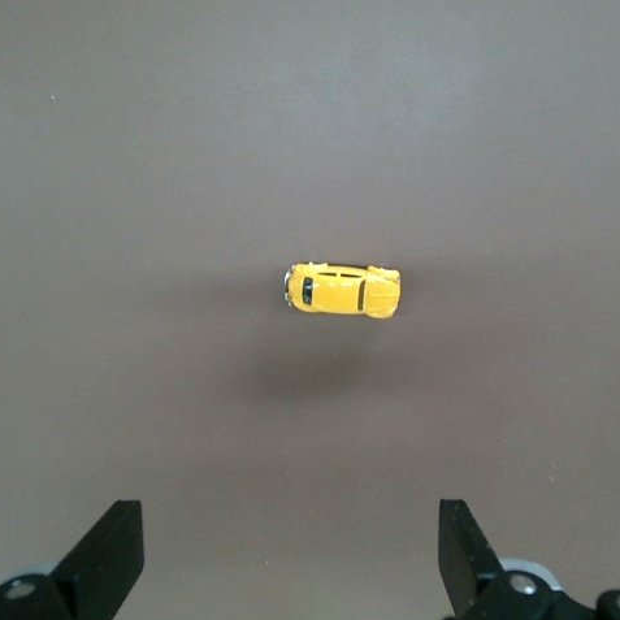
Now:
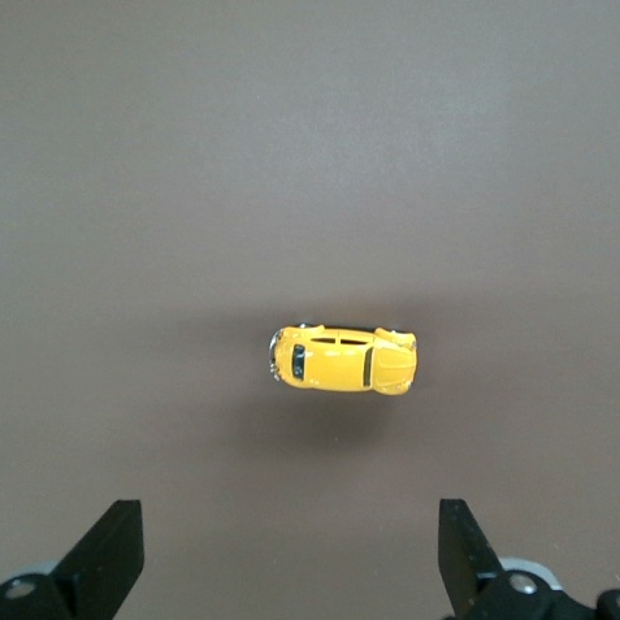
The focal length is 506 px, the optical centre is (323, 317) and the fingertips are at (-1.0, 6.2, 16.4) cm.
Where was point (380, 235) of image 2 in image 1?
[372, 192]
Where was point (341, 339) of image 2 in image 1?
[341, 274]
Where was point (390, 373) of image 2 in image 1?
[379, 301]
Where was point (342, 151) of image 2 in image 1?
[343, 122]
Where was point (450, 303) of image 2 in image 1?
[428, 247]
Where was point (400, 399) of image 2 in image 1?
[387, 322]
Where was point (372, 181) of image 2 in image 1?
[367, 147]
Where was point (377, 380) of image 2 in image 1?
[368, 306]
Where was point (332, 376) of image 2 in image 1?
[333, 302]
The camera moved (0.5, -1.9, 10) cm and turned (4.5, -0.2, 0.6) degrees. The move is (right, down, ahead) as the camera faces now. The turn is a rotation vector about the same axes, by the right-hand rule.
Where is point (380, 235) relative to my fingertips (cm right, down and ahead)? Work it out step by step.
Match in image 1: (372, 192)
Lens distortion: small
Corrected for the turn = (372, 192) rotated by (-4.5, 0.2, -0.6) degrees = (372, 233)
Disparity in x = 372 - 380 = -8 px, too small to triangulate
Depth by eye ≈ 36.8 cm
Right of the camera = (x - centre x) * depth / focal length = (380 - 323) * 36.8 / 506 = 4.1 cm
Down from the camera = (y - centre y) * depth / focal length = (235 - 317) * 36.8 / 506 = -6.0 cm
From the fingertips = (right, down, depth) - fingertips = (4.1, -6.0, 36.8) - (-1.0, 6.2, 16.4) = (5.1, -12.2, 20.4) cm
If I closed now, would that point be between the fingertips? no
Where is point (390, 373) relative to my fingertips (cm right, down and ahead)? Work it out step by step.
Match in image 1: (379, 301)
Lens distortion: small
Corrected for the turn = (379, 301) rotated by (-4.5, 0.2, -0.6) degrees = (381, 340)
Disparity in y = 340 - 373 = -33 px
Pixels from centre = 340 - 317 = 23 px
Depth = (focal length * move down - pixels from centre * move ahead) / disparity = (506 * (-1.9) - 23 * 10) / (-33) = (-961.4 - 230) / (-33) = -1191.4 / (-33) = 36.1 cm
Right of the camera = (x - centre x) * depth / focal length = (390 - 323) * 36.1 / 506 = 4.8 cm
Down from the camera = (y - centre y) * depth / focal length = (373 - 317) * 36.1 / 506 = 4.0 cm
From the fingertips = (right, down, depth) - fingertips = (4.8, 4.0, 36.1) - (-1.0, 6.2, 16.4) = (5.8, -2.2, 19.7) cm
If I closed now, would that point be between the fingertips? no
